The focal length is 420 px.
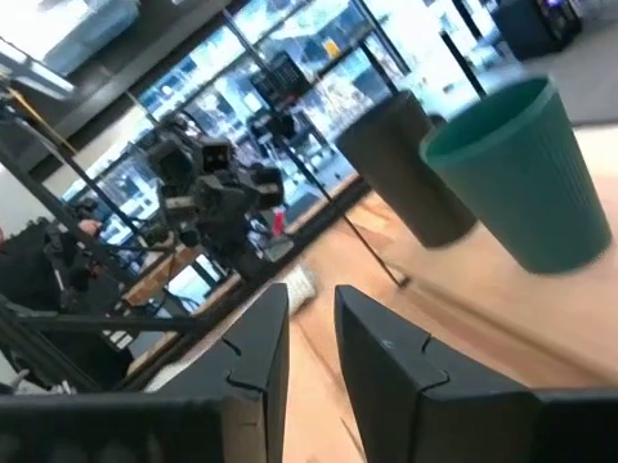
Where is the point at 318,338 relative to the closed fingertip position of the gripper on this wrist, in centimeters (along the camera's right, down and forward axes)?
(0.7, 10.6, 37.8)

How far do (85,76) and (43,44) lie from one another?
1.927 feet

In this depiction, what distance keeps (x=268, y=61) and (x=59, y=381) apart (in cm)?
422.0

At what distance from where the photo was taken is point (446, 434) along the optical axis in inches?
2.23

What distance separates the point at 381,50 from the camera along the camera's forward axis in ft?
14.94

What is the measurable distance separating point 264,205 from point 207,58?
13.721 feet

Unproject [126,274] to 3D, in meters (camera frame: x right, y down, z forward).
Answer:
(-0.899, 0.213, 2.005)

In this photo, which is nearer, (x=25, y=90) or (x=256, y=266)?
(x=256, y=266)

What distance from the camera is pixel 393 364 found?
0.07 metres

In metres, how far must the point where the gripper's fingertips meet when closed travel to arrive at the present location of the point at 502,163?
0.16

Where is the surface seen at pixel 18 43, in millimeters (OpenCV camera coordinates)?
(-2336, -1519, 3186)

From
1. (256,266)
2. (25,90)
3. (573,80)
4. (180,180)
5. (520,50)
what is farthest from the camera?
(25,90)

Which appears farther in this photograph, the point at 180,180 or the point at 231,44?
the point at 231,44

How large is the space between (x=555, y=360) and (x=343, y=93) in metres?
4.61

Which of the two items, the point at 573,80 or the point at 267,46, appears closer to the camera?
the point at 573,80

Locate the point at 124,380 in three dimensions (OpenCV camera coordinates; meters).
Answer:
(-0.354, 0.285, 0.776)

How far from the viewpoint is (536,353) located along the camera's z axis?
0.962 ft

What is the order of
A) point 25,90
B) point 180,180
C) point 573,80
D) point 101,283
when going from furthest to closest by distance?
point 25,90 > point 573,80 > point 101,283 > point 180,180

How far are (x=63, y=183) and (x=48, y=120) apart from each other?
887 mm

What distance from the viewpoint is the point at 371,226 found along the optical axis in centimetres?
64.0

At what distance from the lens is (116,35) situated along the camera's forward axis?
4.06 meters

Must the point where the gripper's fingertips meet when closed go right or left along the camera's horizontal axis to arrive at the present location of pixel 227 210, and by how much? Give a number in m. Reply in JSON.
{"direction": "left", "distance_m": 0.114}

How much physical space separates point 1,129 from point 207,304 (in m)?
2.04

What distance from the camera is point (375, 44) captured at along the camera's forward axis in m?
4.53

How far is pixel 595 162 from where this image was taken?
0.34 meters

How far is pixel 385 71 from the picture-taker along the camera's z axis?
15.161 ft

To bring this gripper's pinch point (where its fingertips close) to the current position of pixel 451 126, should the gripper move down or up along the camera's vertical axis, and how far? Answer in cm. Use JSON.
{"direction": "up", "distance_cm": 9.0}
